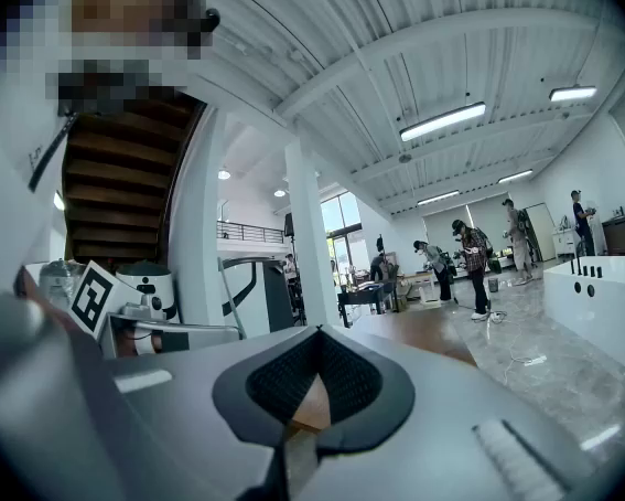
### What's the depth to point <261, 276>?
It's roughly 1.50 m from the lens.

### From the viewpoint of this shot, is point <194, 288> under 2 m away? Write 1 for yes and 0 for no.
1

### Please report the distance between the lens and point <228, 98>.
1.05 m from the camera.

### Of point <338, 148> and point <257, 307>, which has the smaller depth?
Point <257, 307> is the nearer one.

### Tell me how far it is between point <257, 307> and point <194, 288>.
I get 0.55 m.

